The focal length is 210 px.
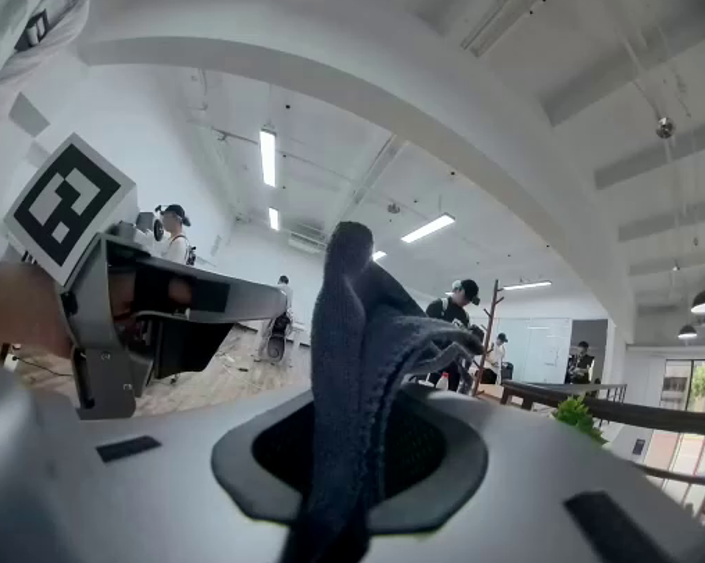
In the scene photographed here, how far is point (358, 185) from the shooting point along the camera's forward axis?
130.61 inches

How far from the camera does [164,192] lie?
2356 millimetres

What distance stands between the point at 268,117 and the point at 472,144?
109.84 inches

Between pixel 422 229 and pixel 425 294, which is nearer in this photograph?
pixel 422 229

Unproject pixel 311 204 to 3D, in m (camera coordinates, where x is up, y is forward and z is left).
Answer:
(1.691, 4.374, 0.898)

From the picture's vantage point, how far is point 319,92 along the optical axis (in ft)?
2.85

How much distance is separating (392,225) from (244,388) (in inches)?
160.90

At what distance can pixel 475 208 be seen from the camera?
3.30 meters

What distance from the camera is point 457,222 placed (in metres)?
3.83

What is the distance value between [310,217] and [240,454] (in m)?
5.21

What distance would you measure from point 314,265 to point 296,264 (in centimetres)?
48.8

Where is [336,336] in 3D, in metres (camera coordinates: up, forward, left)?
(-0.022, 0.082, 0.006)

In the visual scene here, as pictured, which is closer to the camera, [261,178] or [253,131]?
[253,131]

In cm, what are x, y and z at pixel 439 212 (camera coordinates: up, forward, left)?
(131.4, 374.3, -167.0)

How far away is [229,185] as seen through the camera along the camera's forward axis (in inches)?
155.42

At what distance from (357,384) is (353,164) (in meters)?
3.44

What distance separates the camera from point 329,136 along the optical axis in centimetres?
256.0

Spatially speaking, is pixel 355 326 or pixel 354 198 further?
pixel 354 198

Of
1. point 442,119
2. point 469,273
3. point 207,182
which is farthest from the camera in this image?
point 469,273

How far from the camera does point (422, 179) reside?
307.0cm

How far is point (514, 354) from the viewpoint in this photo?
434.6 cm

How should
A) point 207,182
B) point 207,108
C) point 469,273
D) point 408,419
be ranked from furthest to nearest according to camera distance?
point 469,273, point 207,182, point 207,108, point 408,419

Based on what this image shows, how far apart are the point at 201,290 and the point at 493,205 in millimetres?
4086
